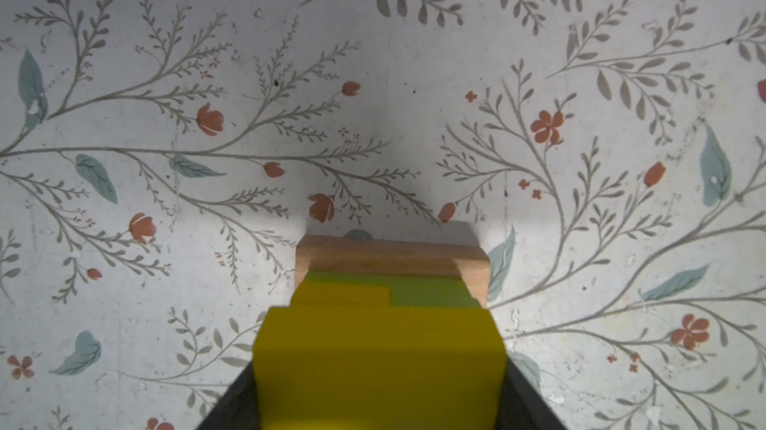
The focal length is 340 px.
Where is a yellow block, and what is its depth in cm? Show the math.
Pixel: (359, 373)
Opposite edges: (255, 373), (503, 375)
Size in the image = √((503 − 255)² + (375 − 373)²) = 248 px
True size ≈ 6.1 cm
Distance = focal length × true size / size in the image = 340 × 6.1 / 248 = 8.4 cm
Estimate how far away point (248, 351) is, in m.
0.151
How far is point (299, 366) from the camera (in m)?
0.081
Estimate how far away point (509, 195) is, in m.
0.139
